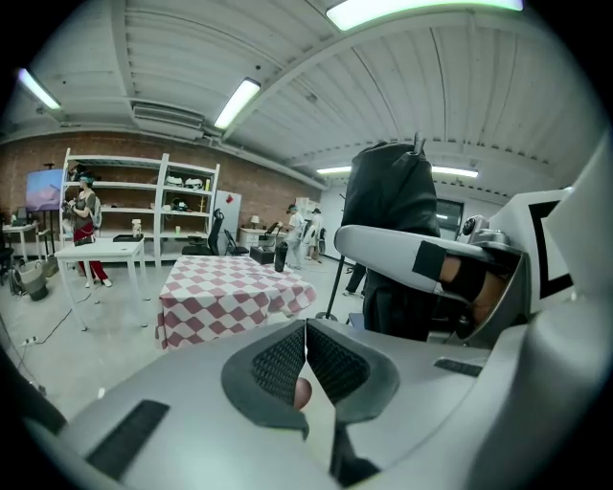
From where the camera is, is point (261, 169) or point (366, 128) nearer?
point (366, 128)

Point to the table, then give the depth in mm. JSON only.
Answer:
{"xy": [225, 292], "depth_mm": 658}

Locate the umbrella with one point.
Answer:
[388,202]

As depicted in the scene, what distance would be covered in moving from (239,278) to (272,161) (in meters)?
3.631

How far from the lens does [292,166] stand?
13.132 ft

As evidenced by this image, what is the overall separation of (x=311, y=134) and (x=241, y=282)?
122.46 inches

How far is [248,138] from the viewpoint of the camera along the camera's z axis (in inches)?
113.60

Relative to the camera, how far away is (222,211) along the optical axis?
2.782 meters

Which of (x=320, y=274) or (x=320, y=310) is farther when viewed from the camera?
(x=320, y=274)

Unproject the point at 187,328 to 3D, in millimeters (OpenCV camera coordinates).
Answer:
(-593, 409, 538)

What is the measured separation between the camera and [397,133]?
1871 mm

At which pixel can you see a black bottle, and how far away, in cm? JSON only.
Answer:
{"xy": [280, 257], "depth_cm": 103.5}

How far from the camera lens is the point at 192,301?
54.5 cm

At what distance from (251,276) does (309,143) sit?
129.32 inches

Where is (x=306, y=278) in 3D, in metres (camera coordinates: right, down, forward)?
(0.000, 0.752, 3.283)

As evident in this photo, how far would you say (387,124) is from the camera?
174.7cm

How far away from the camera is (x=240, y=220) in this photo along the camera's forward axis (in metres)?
3.763

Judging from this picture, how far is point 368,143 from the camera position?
2427 mm

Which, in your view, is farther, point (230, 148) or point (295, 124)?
point (230, 148)

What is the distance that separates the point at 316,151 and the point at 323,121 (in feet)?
4.105
